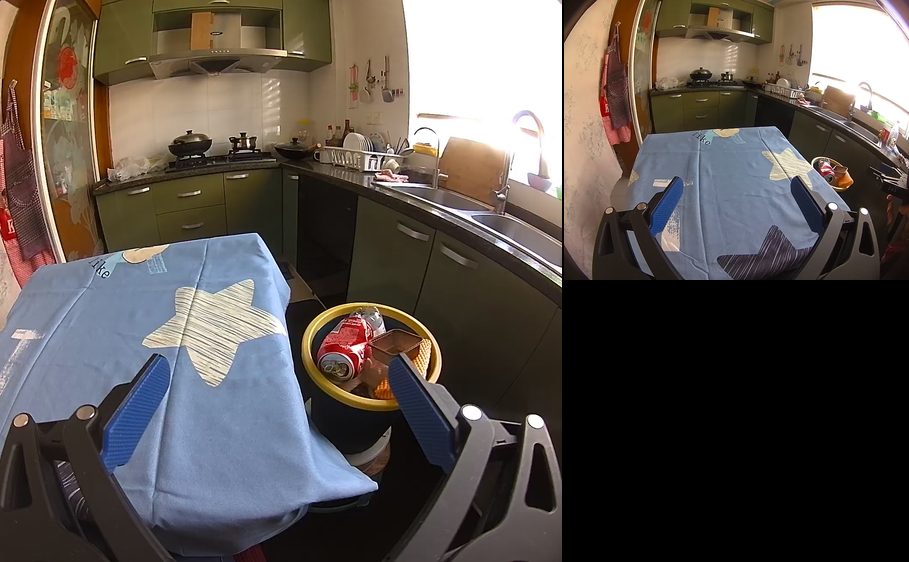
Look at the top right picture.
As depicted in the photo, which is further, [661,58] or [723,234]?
[661,58]

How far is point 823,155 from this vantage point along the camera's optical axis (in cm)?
84.7

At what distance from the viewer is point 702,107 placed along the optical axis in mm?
1593

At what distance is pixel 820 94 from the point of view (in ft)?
4.06

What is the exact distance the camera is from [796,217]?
0.25 m

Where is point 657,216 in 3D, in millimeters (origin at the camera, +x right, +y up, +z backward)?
(-49, -47, -64)

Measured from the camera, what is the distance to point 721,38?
1467 mm

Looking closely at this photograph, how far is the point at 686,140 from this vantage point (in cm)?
49.7

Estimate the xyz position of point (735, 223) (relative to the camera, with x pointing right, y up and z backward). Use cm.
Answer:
(0.0, -17.2, -24.2)

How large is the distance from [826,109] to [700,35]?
1.90 m

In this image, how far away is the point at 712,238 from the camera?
0.20 m

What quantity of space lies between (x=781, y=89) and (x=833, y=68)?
0.73 meters

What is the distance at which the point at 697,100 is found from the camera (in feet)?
5.00

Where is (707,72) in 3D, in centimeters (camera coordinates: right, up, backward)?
(-35.9, 91.3, -156.7)

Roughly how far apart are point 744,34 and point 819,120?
1.48 metres

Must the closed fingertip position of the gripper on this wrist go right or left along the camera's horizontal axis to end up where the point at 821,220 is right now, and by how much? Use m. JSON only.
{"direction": "right", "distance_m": 0.052}

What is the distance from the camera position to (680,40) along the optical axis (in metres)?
1.41

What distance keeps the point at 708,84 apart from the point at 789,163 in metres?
1.59

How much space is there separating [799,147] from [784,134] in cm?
21.7

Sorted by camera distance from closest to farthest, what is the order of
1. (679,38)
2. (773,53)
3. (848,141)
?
(848,141) → (679,38) → (773,53)

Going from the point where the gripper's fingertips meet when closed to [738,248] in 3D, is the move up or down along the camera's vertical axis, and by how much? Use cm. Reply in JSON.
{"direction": "down", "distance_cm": 16.7}

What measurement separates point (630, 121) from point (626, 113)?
0.08 m

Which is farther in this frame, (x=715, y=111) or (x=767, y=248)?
(x=715, y=111)

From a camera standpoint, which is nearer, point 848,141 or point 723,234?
point 723,234

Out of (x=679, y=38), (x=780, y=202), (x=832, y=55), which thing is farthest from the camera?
(x=679, y=38)

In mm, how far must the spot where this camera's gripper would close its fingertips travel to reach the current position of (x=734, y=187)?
220

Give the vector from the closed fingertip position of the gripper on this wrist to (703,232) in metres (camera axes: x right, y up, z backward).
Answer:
(-0.062, -0.146, -0.085)
